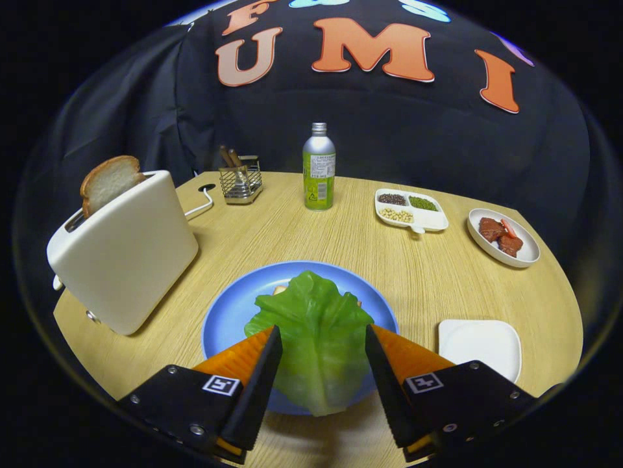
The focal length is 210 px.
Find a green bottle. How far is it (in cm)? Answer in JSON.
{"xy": [319, 148], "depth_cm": 36.0}
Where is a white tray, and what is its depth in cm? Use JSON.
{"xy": [429, 220], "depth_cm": 40.4}
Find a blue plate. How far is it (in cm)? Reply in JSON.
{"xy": [232, 311], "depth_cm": 21.6}
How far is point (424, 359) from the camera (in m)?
0.086
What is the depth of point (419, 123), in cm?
49.3
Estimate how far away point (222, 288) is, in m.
0.272
